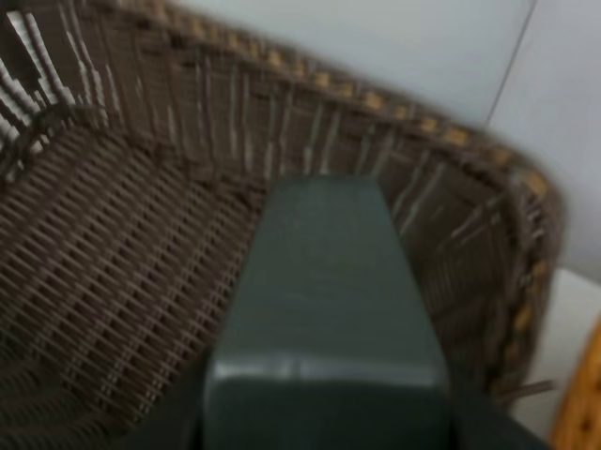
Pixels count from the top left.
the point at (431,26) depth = 36.2 cm
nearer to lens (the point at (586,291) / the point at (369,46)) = the point at (586,291)
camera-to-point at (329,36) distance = 38.8 cm
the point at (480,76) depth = 36.2 cm
